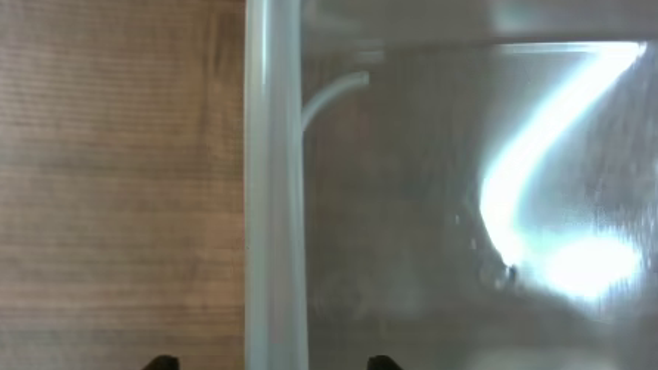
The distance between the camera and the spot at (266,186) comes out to 0.154 meters.
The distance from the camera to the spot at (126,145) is 0.141 meters.
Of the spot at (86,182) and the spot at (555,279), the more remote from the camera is the spot at (555,279).
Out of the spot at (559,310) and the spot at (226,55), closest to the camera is the spot at (226,55).
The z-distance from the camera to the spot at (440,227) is 0.172 meters.
